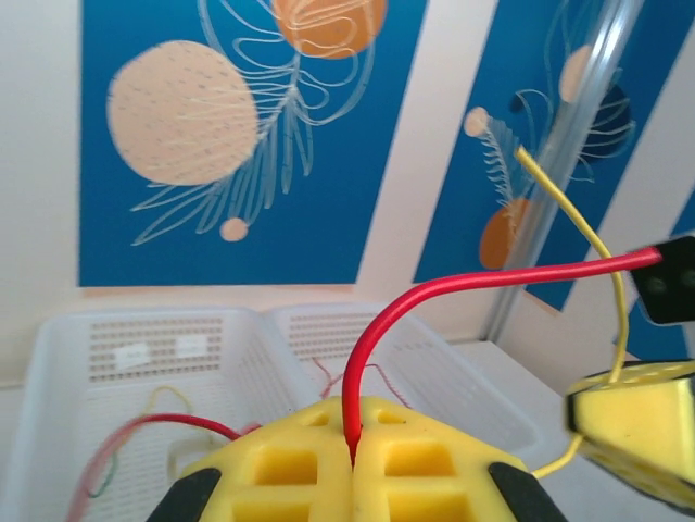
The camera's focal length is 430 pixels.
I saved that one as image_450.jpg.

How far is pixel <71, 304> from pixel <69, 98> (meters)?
around 0.251 meters
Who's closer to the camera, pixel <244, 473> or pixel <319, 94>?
pixel <244, 473>
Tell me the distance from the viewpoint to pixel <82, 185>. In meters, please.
around 0.491 meters
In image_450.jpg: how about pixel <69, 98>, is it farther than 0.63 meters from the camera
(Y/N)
N
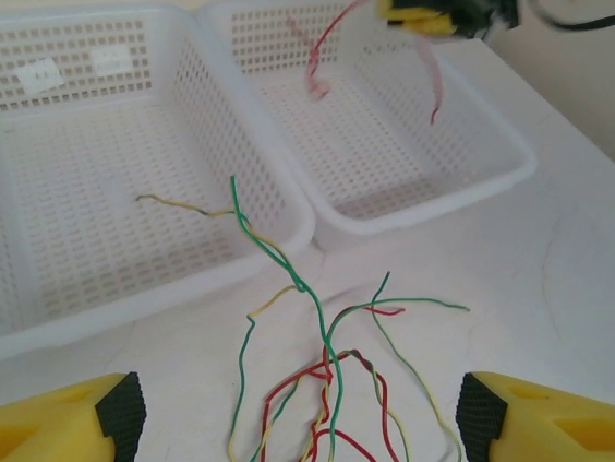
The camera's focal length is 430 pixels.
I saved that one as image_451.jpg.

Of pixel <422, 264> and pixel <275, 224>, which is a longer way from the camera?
pixel <422, 264>
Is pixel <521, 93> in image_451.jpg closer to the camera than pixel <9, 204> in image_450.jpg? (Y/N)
N
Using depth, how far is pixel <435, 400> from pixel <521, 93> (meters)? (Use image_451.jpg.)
around 0.560 meters
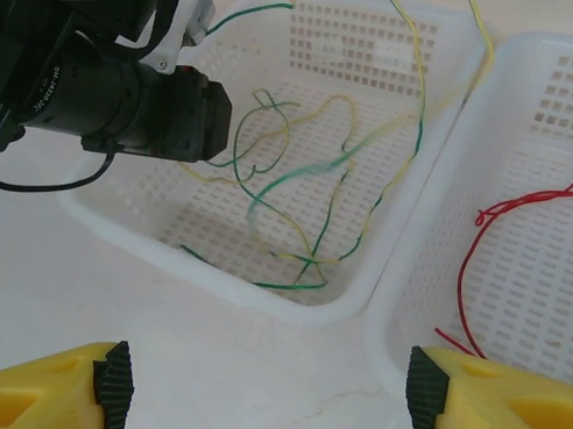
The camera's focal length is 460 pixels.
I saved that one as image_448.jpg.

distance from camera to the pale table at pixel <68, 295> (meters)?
around 0.419 meters
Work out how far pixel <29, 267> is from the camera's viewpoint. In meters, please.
around 0.441 meters
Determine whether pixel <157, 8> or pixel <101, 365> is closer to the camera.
pixel <101, 365>
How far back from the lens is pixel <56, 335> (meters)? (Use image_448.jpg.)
around 0.396 meters
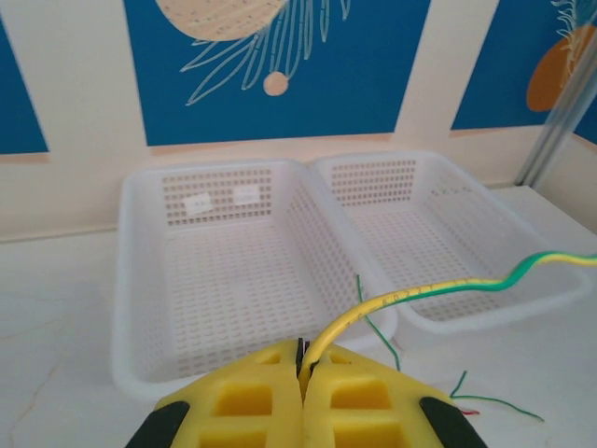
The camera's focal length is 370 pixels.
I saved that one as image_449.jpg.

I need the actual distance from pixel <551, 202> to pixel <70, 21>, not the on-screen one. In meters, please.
around 0.934 meters
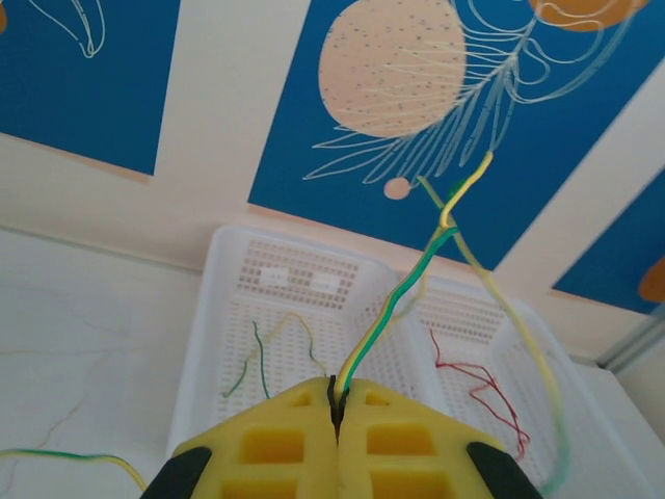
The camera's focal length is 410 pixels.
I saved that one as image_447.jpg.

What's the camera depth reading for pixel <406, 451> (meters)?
around 0.072 meters
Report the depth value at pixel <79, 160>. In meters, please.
around 0.503 meters
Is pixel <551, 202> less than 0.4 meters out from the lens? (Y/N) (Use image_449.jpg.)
N
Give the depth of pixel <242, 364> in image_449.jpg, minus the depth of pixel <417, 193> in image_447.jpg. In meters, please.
-0.497 meters
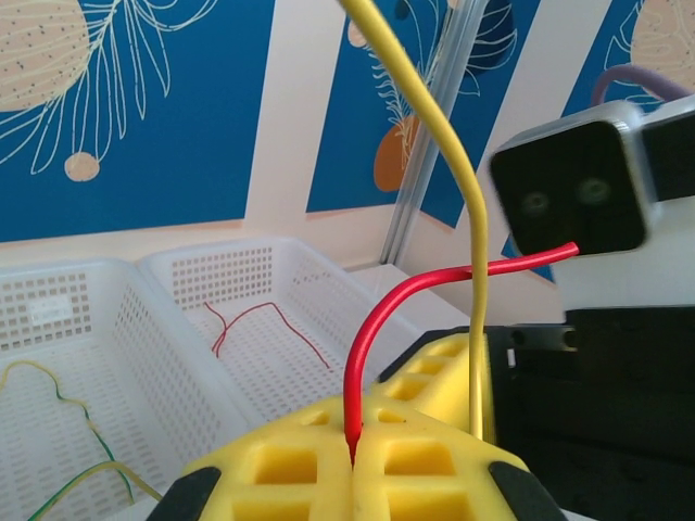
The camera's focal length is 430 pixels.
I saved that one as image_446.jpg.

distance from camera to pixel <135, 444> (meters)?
around 0.429 meters
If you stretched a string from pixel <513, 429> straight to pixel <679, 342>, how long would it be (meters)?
around 0.059 meters
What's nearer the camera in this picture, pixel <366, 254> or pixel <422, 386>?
pixel <422, 386>
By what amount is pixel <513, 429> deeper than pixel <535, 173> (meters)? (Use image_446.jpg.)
around 0.021 meters
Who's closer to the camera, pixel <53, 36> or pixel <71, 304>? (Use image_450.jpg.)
pixel <53, 36>
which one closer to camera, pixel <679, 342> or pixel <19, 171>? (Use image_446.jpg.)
pixel <679, 342>
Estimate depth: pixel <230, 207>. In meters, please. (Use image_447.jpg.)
around 0.562 meters
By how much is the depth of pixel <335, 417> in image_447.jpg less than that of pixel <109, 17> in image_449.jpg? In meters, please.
0.346 meters
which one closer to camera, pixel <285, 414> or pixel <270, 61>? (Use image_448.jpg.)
pixel <285, 414>
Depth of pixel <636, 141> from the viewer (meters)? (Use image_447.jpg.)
around 0.552 meters
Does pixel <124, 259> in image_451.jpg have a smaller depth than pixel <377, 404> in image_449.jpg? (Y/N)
N
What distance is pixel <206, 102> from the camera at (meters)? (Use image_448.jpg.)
around 0.294 meters
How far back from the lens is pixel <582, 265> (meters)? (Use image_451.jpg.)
around 0.525 meters
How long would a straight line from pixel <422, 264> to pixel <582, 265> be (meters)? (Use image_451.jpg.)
around 0.213 meters
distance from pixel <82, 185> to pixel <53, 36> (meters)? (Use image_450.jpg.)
around 0.153 meters
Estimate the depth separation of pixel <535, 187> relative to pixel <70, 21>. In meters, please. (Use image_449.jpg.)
around 0.425 meters
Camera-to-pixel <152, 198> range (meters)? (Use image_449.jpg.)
around 0.529 meters
